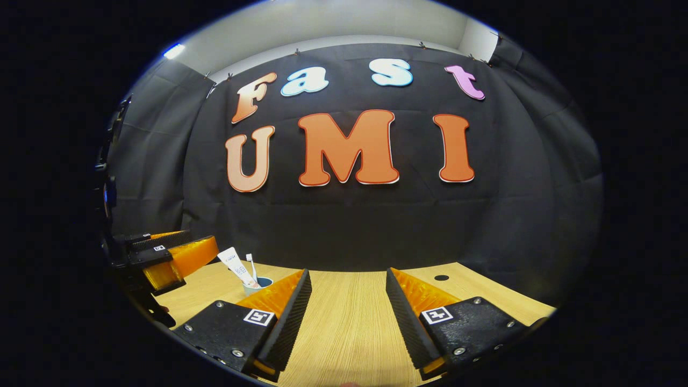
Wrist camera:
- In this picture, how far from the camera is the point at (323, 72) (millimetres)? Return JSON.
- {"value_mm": 503}
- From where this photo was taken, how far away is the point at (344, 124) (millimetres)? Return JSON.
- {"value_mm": 502}
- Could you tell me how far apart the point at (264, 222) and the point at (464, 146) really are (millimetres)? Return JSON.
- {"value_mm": 779}
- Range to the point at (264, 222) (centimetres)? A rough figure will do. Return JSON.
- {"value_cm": 58}
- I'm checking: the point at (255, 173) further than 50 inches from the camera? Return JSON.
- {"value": false}
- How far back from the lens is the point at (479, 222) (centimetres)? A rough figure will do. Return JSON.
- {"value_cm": 49}
